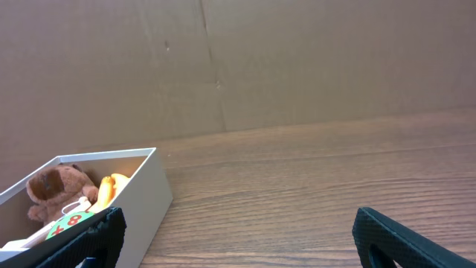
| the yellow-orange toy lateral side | Left. |
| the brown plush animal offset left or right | Left by 25.7 cm. |
